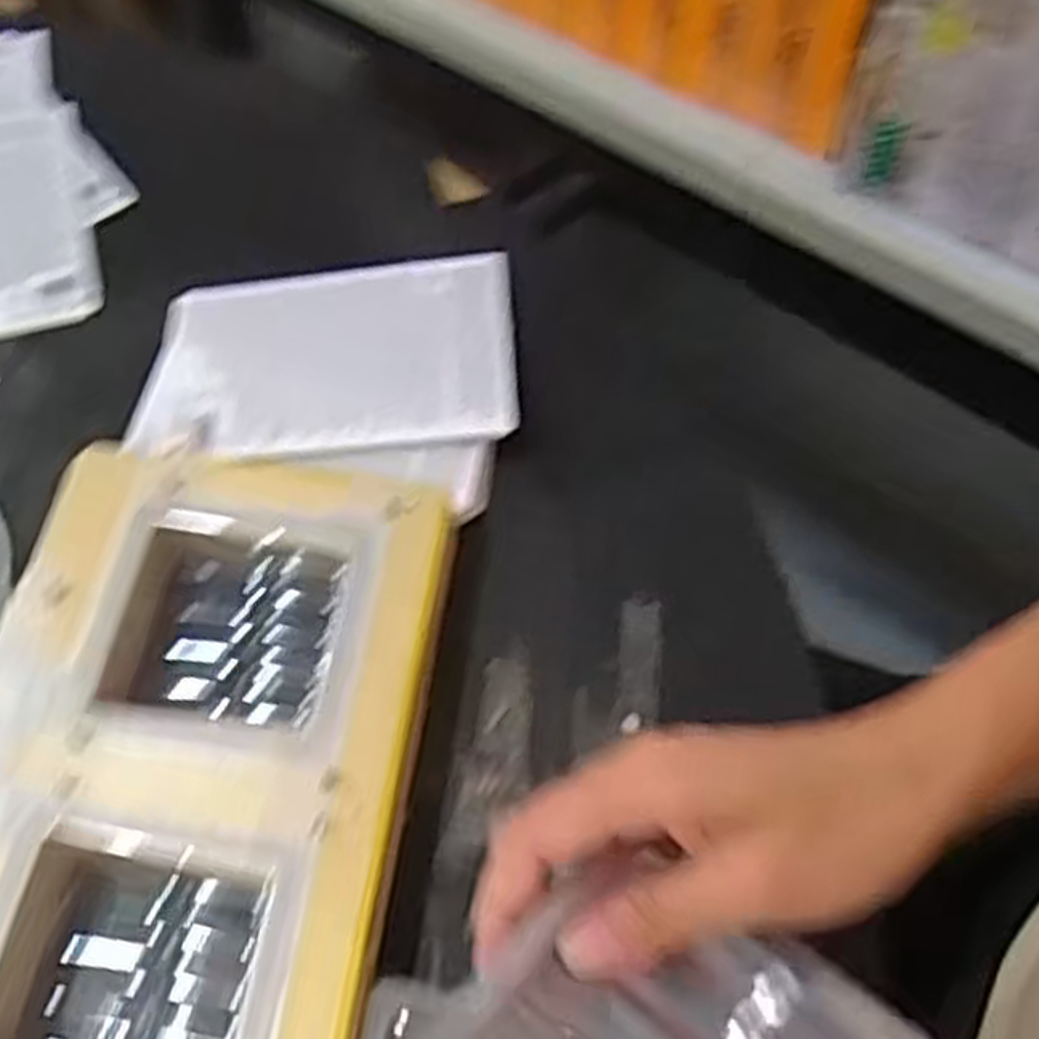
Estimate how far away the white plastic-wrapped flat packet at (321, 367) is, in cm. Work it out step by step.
Edge pixels: (146, 380), (515, 347)
Real span ~ 18.0 cm
Apparent span = sqrt((515 - 146)**2 + (380 - 347)**2) = 370 px
Focal length ~ 1150 px
Depth = focal length * real span / apparent span = 1150 * 18.0 / 370 = 55.9 cm
